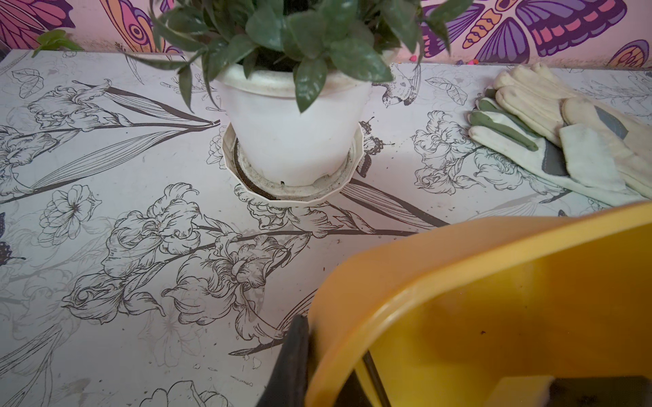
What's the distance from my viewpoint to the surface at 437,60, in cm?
The surface at 437,60 sits 40.1 cm from the camera.
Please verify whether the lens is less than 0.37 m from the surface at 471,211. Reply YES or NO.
YES
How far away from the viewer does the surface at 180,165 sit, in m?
Relative to the camera, the surface at 180,165 sits at a depth of 0.269 m.
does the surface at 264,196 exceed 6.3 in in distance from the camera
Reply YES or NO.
YES
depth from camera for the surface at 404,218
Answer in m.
From the viewpoint of this photo, the surface at 404,218 is 0.250 m away.
